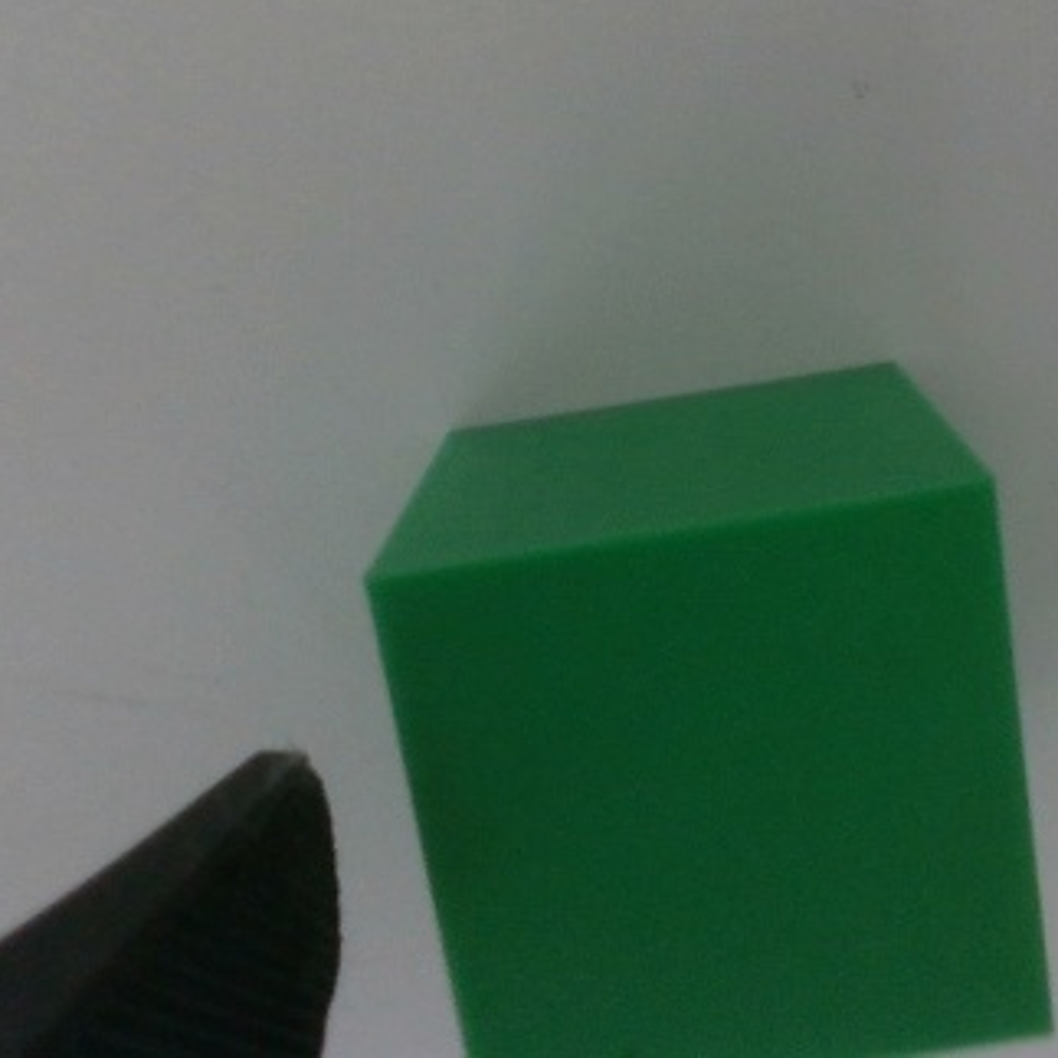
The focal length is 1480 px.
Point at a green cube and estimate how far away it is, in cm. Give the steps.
Position in the image: (705, 712)
Opposite edges: (411, 779), (1014, 693)
Size in pixels = sqrt((1014 - 411)**2 + (779 - 693)**2) = 609 px
True size ~ 4.9 cm
Distance from the camera = focal length * true size / size in pixels = 1480 * 4.9 / 609 = 11.9 cm
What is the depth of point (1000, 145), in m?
0.162
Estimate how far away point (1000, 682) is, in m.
0.121
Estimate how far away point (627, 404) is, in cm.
16.6
